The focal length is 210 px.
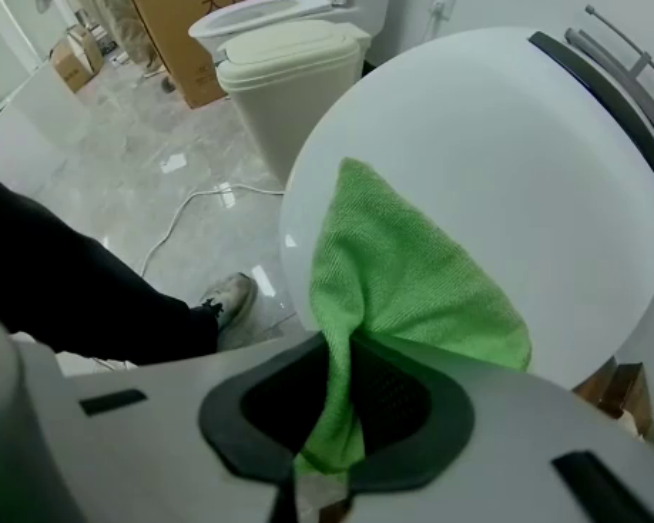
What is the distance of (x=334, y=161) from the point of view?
141mm

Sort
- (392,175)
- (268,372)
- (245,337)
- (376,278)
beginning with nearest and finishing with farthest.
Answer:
1. (268,372)
2. (376,278)
3. (392,175)
4. (245,337)

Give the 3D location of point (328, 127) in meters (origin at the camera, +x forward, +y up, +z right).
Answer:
(0.149, 0.105, 0.000)

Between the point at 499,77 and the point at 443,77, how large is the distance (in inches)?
2.80

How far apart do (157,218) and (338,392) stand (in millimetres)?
859

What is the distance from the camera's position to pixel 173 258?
62.3 cm

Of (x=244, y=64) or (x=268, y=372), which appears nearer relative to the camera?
(x=268, y=372)

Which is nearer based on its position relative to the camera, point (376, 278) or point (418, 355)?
point (418, 355)

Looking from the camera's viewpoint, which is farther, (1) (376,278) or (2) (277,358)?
(1) (376,278)

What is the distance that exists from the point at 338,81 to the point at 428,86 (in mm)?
276

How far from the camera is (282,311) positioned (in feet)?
1.858

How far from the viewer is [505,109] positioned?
0.128 metres

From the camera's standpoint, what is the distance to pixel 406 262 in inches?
4.25

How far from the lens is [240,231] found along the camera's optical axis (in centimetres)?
63.0

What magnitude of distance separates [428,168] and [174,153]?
40.14 inches

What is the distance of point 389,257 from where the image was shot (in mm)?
109

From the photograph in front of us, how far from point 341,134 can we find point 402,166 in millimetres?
53

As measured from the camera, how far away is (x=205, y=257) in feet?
2.025

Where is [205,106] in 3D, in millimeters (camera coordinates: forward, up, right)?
(812, 725, -606)

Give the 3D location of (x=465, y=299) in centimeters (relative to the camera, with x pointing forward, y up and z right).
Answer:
(9.8, -2.1, 7.0)

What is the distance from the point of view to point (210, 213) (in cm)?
65.5

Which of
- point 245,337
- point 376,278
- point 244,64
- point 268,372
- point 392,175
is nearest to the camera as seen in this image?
point 268,372
